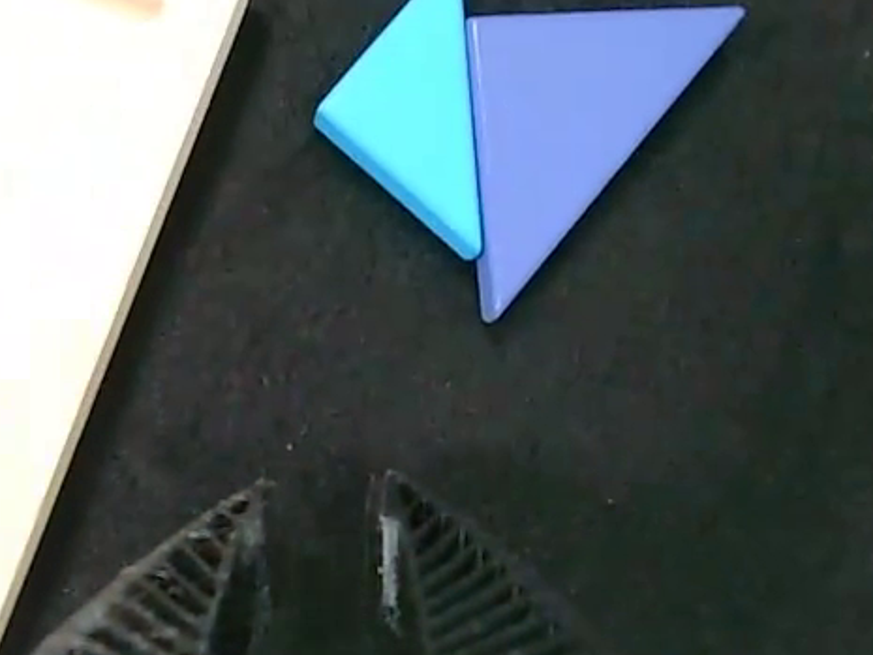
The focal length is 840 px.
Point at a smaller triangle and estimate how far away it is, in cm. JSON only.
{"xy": [408, 100], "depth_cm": 13.8}
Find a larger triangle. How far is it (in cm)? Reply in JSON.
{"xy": [586, 111], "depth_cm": 14.2}
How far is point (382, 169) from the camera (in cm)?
13.9
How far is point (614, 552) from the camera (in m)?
0.151
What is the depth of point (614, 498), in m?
0.151
